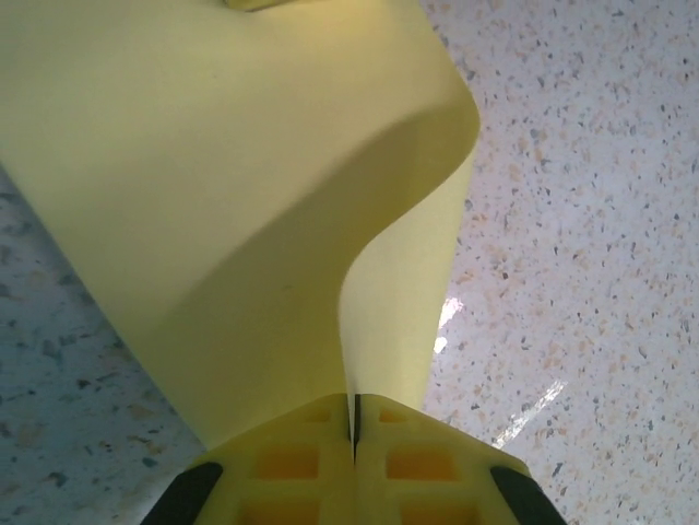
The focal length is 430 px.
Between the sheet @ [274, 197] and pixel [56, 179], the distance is 4 cm.
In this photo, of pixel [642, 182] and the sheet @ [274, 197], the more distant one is pixel [642, 182].
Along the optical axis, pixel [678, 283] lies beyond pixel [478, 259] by 4 cm.
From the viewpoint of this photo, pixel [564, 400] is 14 cm away.
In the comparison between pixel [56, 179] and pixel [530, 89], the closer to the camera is pixel [56, 179].
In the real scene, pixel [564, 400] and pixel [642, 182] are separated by 8 cm, point to point.
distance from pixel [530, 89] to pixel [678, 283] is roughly 10 cm
